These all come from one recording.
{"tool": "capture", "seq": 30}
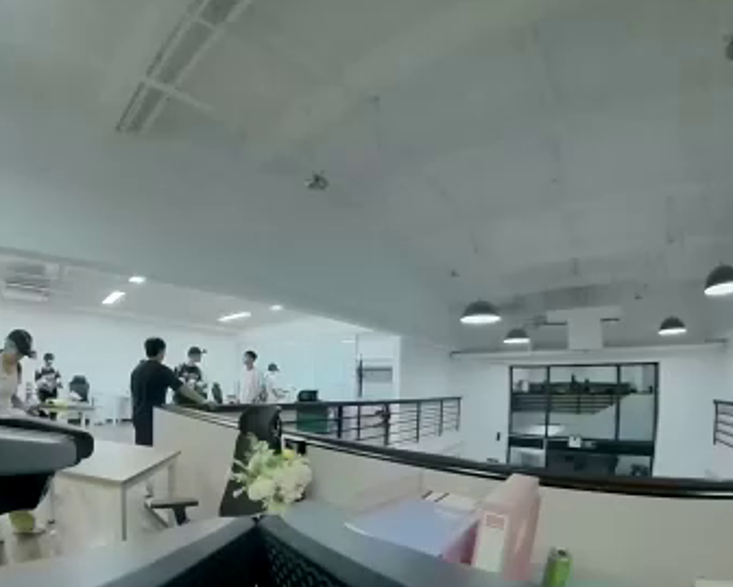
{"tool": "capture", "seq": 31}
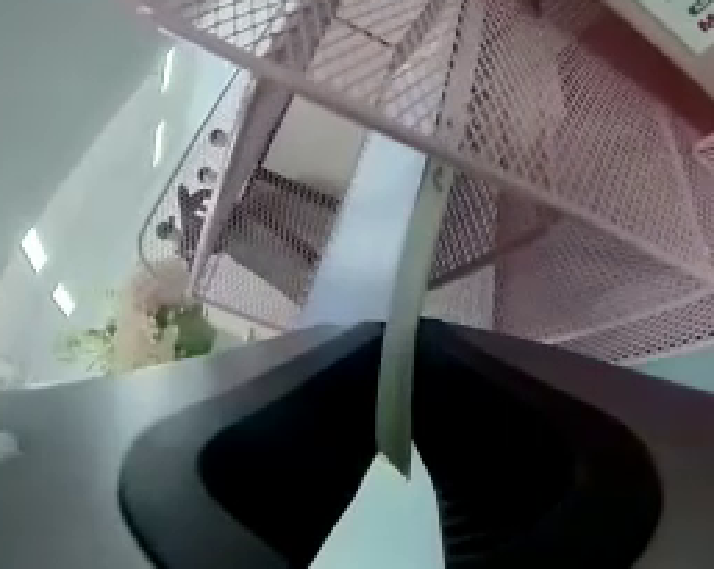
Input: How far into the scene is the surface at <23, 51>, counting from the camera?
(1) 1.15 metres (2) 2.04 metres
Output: 2
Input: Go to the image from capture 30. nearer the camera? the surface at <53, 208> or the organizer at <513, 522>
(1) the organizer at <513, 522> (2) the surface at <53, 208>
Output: 1
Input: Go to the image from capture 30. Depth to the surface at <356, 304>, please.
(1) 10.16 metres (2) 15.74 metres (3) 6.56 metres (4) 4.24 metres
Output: 4
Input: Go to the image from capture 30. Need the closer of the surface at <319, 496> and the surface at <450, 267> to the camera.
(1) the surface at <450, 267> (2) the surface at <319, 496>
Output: 2
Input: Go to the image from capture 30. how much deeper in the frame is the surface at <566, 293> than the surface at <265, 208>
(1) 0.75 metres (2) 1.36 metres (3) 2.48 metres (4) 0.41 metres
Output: 3
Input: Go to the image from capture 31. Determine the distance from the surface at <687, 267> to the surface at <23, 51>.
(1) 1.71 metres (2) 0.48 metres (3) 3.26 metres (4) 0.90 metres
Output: 3
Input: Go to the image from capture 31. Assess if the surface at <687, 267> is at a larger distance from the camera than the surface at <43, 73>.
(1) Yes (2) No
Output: 2
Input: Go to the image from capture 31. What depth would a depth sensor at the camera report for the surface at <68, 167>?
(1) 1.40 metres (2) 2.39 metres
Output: 2
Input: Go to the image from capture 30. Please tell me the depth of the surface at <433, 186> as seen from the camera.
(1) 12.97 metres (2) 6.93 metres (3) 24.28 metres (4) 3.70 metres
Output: 4
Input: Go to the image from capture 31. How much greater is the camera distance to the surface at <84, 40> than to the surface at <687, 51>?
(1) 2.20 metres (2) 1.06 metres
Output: 1
